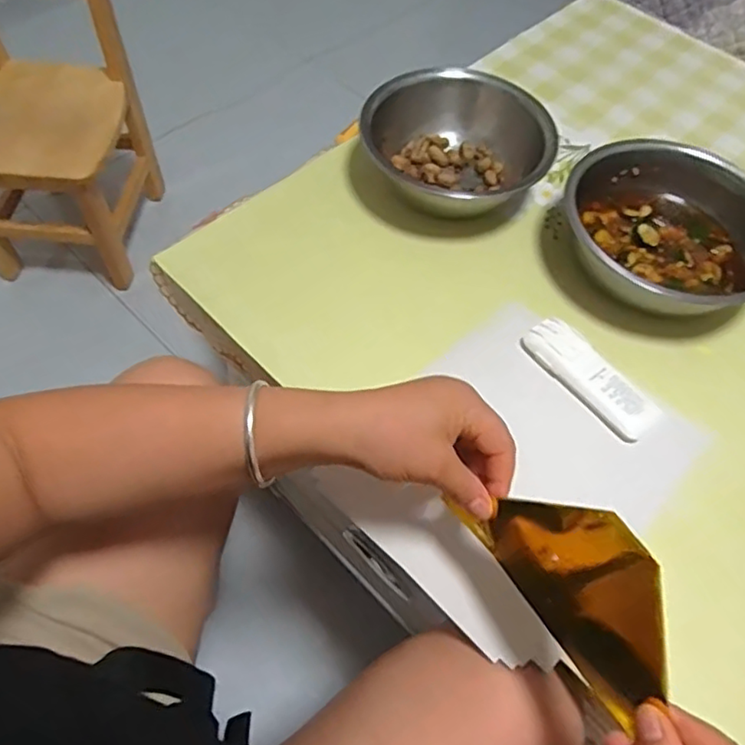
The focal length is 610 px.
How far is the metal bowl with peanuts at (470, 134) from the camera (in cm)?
63.2
